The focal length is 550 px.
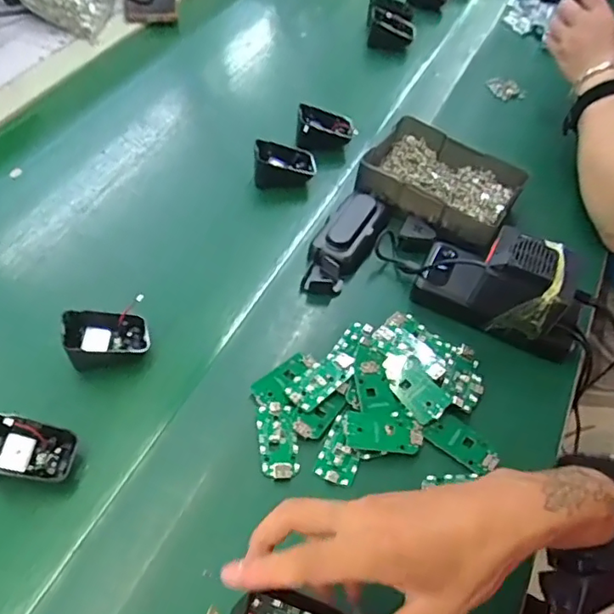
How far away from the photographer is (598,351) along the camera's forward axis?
76.2cm

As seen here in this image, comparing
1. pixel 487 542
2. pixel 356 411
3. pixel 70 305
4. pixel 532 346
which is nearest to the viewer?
pixel 487 542

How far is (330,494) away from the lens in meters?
0.414

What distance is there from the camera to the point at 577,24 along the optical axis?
758mm

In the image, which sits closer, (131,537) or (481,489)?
(481,489)

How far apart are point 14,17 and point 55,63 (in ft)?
0.384

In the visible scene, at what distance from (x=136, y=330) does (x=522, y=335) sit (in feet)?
1.161

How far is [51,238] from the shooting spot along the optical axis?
57.9cm

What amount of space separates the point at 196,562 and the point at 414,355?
249mm

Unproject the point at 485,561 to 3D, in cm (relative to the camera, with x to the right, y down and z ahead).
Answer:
(9.6, 13.7, 28.8)

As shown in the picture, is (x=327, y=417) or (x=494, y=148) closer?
(x=327, y=417)

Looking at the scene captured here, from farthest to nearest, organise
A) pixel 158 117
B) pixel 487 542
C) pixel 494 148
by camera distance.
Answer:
pixel 494 148 → pixel 158 117 → pixel 487 542

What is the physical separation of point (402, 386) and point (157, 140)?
0.431m

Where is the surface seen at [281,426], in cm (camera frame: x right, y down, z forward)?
(-2.1, 9.8, 44.1)

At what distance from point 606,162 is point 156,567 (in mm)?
632

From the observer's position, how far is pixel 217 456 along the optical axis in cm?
42.1

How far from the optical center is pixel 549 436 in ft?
1.848

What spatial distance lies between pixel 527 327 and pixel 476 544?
276mm

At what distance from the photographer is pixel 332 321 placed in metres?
0.530

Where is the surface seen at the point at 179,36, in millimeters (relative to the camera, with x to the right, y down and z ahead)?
(-200, -414, 913)

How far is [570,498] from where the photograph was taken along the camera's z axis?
0.316 meters

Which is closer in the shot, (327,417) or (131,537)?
(131,537)

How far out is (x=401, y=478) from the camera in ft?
1.419
